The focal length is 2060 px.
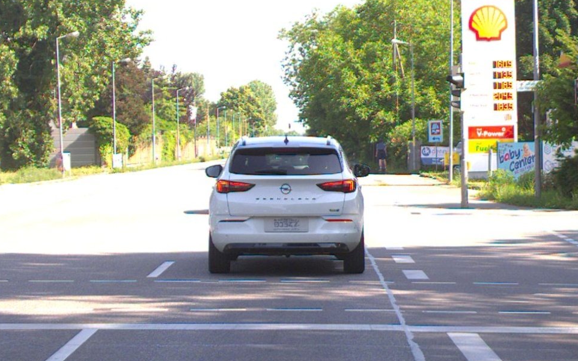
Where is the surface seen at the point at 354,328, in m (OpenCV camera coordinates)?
(0.54, 1.21, 16.97)

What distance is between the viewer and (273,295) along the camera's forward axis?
2051cm

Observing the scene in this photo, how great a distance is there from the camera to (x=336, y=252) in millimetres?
23311

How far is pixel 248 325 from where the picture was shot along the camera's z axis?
17134 mm

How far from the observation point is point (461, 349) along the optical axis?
15253 mm

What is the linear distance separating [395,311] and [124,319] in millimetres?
2559

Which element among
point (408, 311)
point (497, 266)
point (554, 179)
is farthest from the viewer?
point (554, 179)

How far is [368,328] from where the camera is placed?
1694 centimetres

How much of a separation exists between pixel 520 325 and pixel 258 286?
15.4 feet

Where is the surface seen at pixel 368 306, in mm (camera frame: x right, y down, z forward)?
(744, 1164, 19236)

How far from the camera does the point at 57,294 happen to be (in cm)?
2060

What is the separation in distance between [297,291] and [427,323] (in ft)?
10.9

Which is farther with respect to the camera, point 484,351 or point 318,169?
point 318,169

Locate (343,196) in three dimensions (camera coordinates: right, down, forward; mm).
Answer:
(620, 184, 23091)

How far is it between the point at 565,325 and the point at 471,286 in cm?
434

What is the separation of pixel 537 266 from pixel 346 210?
338cm

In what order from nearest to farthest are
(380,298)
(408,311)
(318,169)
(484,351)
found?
(484,351) < (408,311) < (380,298) < (318,169)

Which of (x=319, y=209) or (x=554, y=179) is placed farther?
(x=554, y=179)

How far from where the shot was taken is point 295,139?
23.5 metres

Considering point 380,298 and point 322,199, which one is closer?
point 380,298

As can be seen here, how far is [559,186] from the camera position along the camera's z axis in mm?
50725

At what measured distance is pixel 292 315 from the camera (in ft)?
59.8

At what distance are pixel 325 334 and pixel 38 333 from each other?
7.50ft
